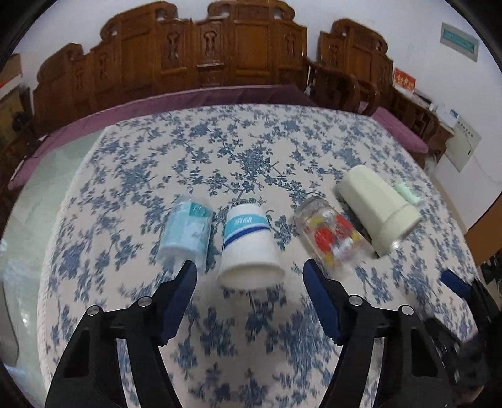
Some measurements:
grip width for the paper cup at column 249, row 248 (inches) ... 2.4
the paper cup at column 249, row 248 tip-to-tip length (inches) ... 4.0
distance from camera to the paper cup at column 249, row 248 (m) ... 0.185
